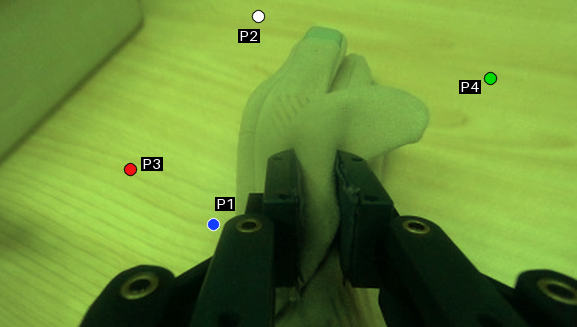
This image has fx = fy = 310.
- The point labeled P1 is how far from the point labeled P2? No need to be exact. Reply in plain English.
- I'd say 18 cm.
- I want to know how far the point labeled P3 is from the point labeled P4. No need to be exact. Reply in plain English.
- 23 cm or so.
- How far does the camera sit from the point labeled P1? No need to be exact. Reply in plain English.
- It's roughly 16 cm from the lens.
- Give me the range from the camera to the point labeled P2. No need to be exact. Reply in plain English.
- I'd say 26 cm.
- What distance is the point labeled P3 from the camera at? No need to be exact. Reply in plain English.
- Depth: 18 cm.
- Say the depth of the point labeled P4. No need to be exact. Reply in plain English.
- 20 cm.
